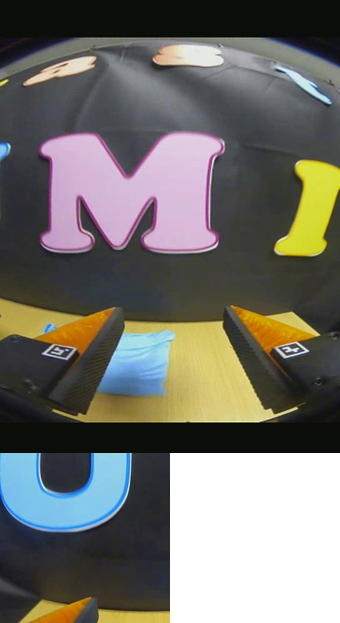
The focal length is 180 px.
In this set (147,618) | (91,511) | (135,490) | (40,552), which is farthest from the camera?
(147,618)

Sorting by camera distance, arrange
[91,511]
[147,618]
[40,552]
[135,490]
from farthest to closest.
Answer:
[147,618]
[40,552]
[91,511]
[135,490]

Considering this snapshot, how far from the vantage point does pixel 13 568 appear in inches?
19.17

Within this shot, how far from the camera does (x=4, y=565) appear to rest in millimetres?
489

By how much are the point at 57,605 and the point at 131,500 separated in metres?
0.476

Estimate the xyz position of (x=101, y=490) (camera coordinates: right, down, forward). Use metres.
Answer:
(0.027, -0.095, 0.305)

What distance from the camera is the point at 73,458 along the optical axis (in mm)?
302

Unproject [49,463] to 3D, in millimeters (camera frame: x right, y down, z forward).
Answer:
(-81, -159, 317)

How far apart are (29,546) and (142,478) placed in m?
0.305

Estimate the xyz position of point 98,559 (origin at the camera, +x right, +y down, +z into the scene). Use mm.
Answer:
(27, 51, 379)

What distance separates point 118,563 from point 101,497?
0.161 m

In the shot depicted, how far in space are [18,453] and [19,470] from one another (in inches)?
1.66

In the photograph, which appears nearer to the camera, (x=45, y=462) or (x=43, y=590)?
(x=45, y=462)

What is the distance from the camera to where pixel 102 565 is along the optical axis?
0.388 m

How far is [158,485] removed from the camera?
0.915 ft

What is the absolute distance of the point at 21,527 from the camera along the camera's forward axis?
39.0 centimetres

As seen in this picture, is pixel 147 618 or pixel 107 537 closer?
pixel 107 537

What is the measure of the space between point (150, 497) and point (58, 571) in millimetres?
294

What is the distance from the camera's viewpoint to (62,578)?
0.452 m

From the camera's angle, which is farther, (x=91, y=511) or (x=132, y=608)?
(x=132, y=608)

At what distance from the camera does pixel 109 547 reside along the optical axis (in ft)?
1.168

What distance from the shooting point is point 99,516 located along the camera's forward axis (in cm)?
32.4

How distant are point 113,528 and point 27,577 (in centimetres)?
32.3
